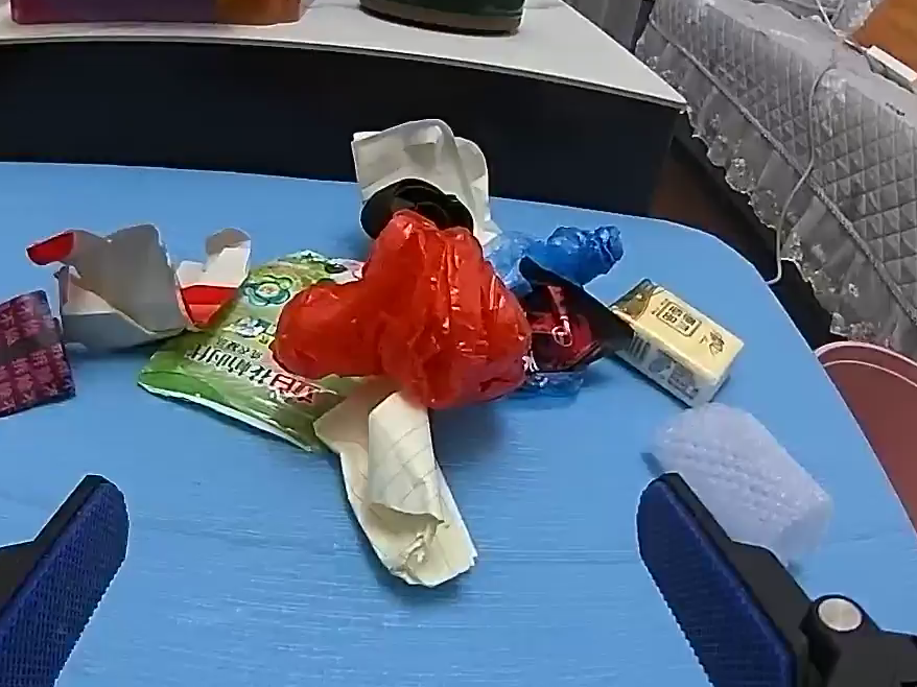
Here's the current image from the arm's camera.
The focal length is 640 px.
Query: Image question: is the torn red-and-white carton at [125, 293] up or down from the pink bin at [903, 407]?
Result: up
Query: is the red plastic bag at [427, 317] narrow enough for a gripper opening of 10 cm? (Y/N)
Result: Y
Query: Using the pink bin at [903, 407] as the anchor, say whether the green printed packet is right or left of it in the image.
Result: left
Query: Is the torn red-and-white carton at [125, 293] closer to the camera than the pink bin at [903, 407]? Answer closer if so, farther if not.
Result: closer
